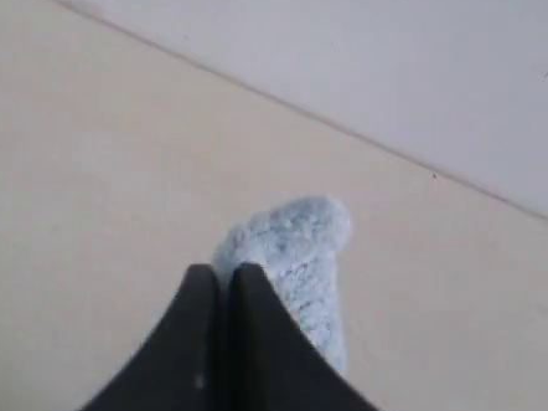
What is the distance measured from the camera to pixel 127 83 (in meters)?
0.305

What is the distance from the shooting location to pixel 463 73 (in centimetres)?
30.0

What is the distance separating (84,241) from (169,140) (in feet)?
0.217

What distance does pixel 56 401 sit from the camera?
247 mm

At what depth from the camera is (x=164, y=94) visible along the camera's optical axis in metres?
0.310

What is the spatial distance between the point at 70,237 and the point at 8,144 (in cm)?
5.2

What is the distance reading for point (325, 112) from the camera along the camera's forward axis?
0.346 m

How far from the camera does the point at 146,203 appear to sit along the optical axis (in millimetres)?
288

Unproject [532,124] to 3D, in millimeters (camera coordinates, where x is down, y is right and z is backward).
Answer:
(-42, 131, -322)

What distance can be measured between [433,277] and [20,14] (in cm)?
25.2

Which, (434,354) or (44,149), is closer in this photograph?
(44,149)

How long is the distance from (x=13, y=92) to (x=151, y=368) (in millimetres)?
239

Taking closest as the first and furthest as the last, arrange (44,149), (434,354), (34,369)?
(34,369) < (44,149) < (434,354)

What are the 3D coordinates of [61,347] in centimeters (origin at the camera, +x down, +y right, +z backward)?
(5.8, -8.7, -25.3)

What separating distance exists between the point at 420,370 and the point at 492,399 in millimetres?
40

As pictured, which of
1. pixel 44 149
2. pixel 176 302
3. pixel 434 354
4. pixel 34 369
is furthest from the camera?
pixel 434 354

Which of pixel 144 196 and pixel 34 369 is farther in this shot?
pixel 144 196

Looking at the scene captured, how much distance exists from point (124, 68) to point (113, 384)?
254 mm

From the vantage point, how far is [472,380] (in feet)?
1.052

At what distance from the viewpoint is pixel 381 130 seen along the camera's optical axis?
0.353 metres

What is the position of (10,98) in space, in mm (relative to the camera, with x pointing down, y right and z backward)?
(-50, -125, -279)

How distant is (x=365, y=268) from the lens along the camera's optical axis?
0.320 meters

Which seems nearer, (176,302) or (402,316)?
(176,302)
